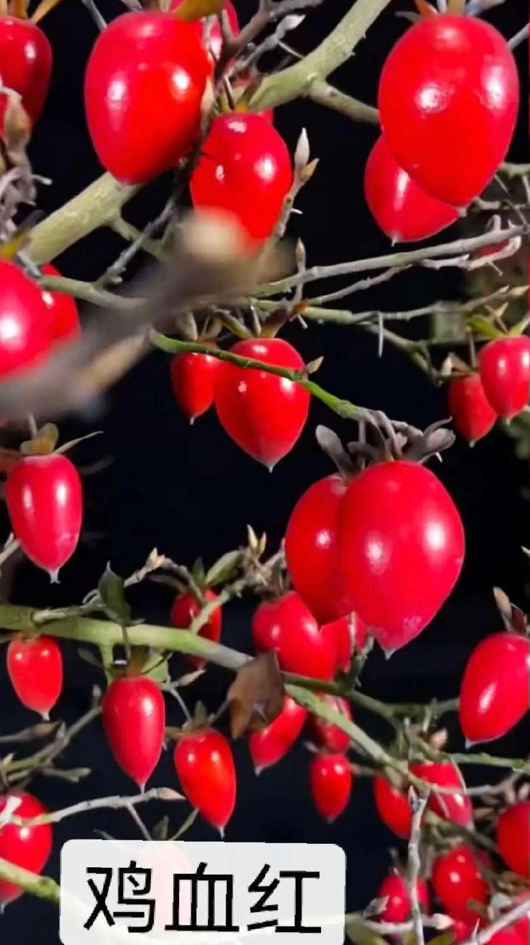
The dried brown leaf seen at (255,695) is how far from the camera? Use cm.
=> About 23.7 cm
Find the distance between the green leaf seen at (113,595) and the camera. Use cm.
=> About 23.3 cm
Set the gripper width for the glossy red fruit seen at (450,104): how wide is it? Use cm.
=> About 2.0 cm
